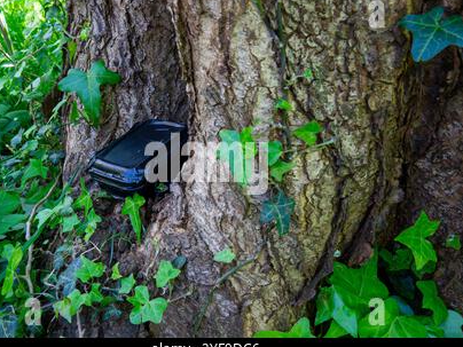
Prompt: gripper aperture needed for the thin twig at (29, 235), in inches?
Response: 0.2 inches

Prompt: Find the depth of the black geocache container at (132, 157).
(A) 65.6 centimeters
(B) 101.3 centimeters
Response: (B) 101.3 centimeters

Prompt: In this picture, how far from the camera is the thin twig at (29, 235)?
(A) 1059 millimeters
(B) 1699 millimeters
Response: (A) 1059 millimeters

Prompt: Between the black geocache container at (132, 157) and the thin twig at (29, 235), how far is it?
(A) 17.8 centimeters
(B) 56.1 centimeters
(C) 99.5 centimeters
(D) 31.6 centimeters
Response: (A) 17.8 centimeters

